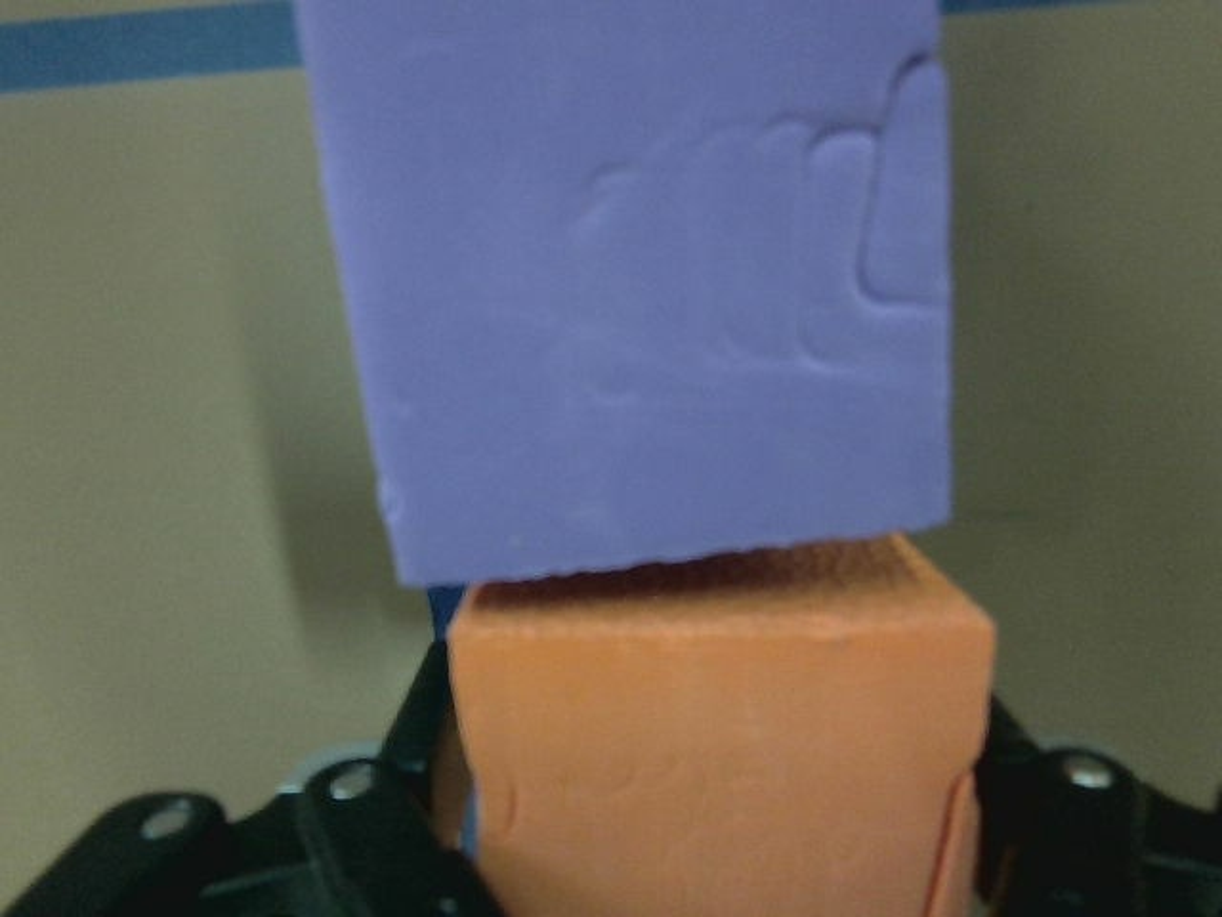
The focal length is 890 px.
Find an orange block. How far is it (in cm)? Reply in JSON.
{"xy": [726, 747], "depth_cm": 9.8}
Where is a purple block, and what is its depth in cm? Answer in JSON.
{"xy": [650, 287], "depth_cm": 7.6}
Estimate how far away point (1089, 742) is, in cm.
16.6
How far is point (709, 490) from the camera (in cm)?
8.1
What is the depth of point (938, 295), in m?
0.08
